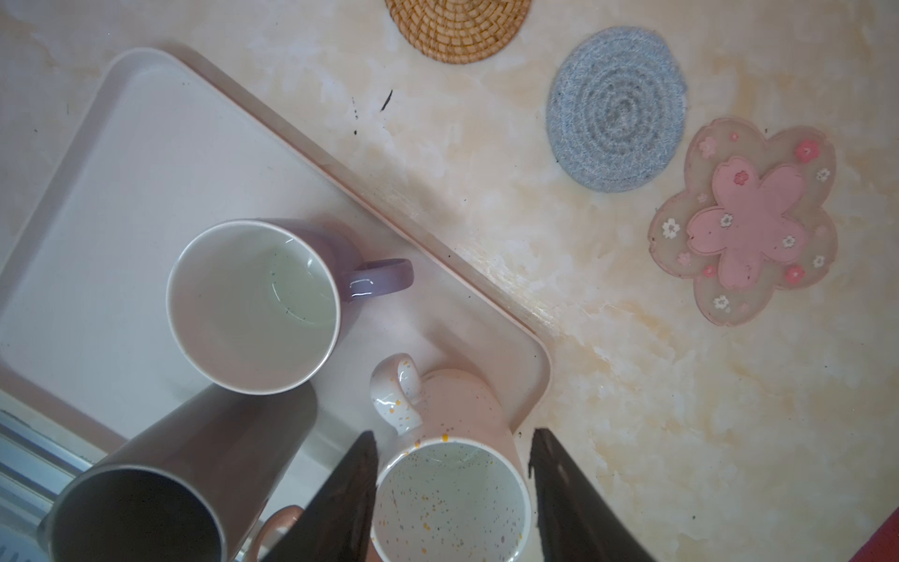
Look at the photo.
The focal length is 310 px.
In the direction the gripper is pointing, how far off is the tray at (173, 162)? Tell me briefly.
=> Still 179 millimeters.
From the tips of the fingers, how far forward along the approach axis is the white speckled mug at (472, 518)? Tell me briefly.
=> 54 millimeters from the fingertips.
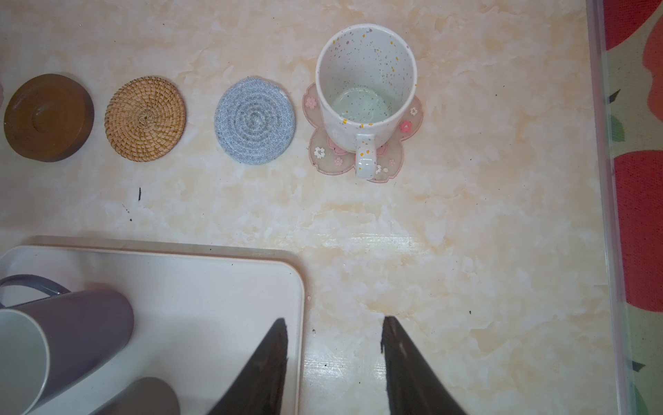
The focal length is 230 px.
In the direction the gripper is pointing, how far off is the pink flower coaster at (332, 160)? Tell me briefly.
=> Still 223 millimeters.
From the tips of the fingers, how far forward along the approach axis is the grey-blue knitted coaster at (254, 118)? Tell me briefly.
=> 250 millimeters from the fingertips.
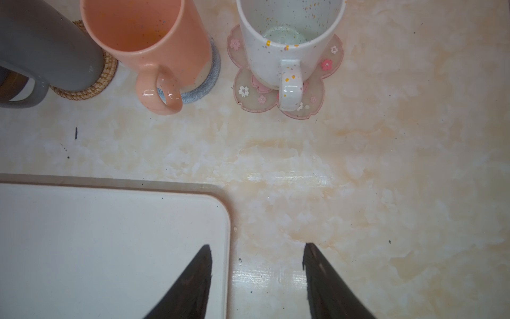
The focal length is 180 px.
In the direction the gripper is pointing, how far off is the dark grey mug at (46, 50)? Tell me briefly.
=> Still 161 millimeters.
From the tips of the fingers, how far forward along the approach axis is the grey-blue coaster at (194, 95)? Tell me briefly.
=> 182 millimeters from the fingertips.
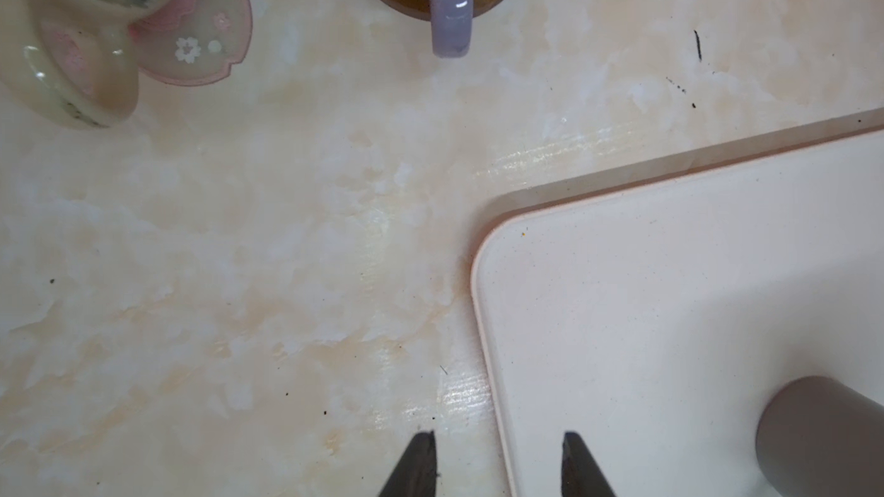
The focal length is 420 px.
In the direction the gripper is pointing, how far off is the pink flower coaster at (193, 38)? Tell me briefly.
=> Still 162 millimeters.
